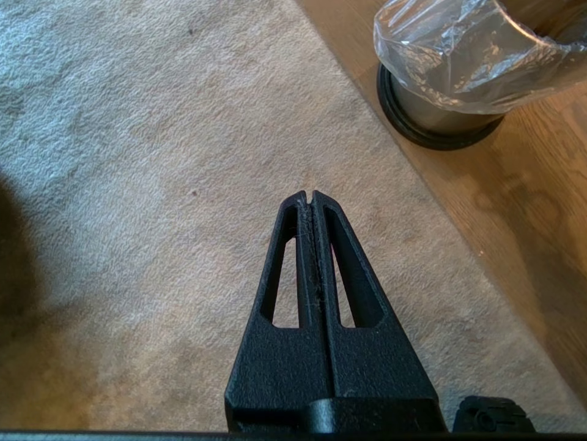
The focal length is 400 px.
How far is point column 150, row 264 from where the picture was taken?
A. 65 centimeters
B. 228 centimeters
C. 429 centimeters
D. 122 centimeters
A. 65 centimeters
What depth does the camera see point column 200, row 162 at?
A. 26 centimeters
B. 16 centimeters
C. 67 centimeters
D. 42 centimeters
C. 67 centimeters
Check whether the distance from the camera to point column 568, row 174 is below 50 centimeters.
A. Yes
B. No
B. No
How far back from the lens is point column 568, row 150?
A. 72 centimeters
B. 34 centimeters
A. 72 centimeters
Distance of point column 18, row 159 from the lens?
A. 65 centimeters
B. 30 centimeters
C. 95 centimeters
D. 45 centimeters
A. 65 centimeters
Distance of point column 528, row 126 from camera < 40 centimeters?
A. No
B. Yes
A. No
